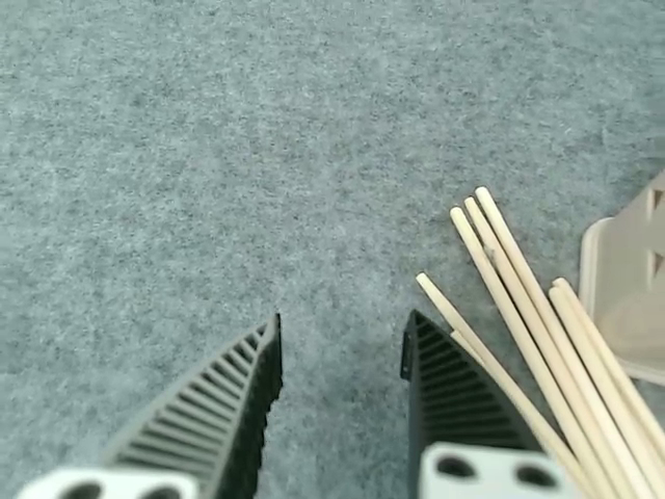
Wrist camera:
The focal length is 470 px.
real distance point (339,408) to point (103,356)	9.8cm
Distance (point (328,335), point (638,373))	11.7cm
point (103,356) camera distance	19.1cm
